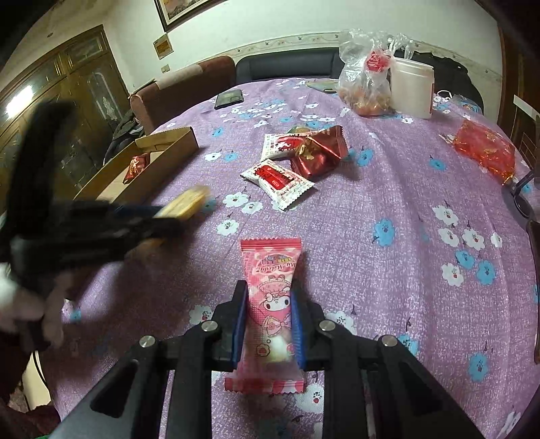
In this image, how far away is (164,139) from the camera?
32.4 centimetres

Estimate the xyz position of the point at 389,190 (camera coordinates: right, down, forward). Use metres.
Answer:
(0.100, -0.035, 0.145)

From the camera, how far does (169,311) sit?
5.38 inches

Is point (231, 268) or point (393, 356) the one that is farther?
point (231, 268)

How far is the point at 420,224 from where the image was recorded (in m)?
0.134

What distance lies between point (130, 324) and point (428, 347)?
0.207m

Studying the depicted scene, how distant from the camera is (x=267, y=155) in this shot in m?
0.225

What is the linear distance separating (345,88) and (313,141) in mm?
200

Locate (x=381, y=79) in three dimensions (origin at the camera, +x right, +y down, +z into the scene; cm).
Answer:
(18.6, -24.8, 22.8)

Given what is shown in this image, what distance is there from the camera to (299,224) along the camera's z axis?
0.164 m

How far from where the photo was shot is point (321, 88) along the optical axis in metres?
0.395

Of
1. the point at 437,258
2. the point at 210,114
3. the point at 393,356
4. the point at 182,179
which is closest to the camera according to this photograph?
the point at 393,356

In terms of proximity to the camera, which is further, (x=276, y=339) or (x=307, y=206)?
(x=307, y=206)

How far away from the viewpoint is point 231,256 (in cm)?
15.8

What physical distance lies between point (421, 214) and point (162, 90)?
155.3 cm

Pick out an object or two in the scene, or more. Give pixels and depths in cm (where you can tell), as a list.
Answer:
- white jar (412, 88): 21.4 cm
- dark phone (230, 99): 47.7 cm
- pink candy packet (270, 270): 12.4 cm
- red mesh bag (483, 149)

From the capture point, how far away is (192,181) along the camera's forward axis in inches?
9.58

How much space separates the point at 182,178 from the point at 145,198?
2.25 inches
